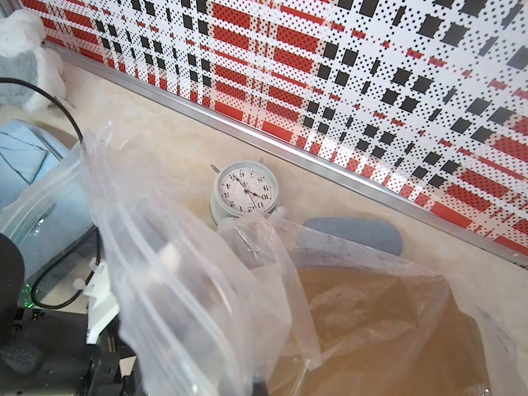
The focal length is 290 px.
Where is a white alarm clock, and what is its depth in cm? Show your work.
Position in the image: (246, 189)
Endpoints: (210, 197), (277, 182)
Apparent size = √((277 − 210)² + (197 − 182)²) = 69 px
Real size ≈ 11.3 cm
Depth = focal length × real size / apparent size = 290 × 11.3 / 69 = 47.5 cm
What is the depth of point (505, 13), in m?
0.32
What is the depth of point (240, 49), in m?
0.50
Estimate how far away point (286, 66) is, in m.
0.49
